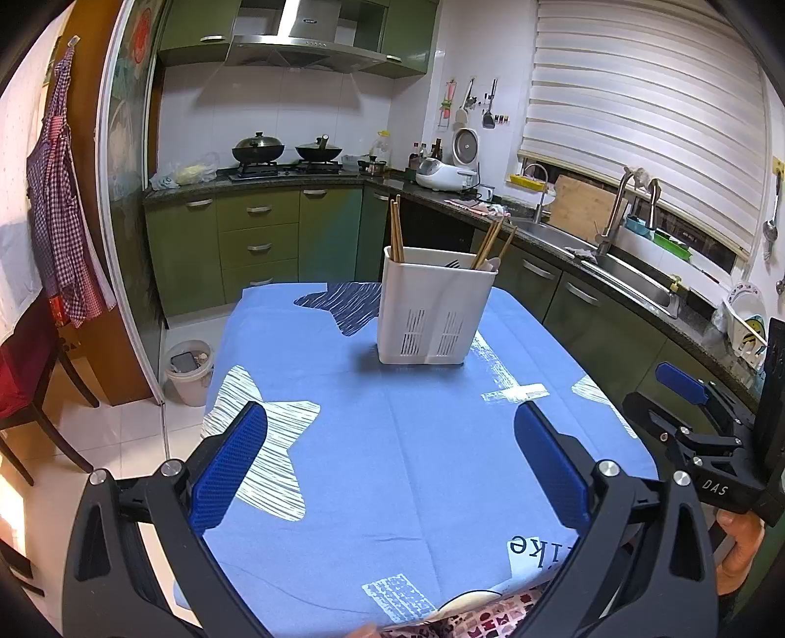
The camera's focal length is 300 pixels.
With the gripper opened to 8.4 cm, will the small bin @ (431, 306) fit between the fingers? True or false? false
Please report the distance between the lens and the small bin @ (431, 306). 37.7 cm
